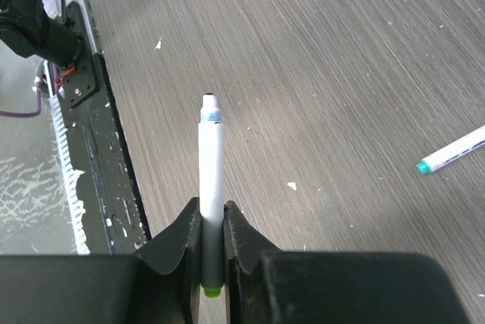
The overall length of the white pen @ (211,184) works out to 7.7 cm.
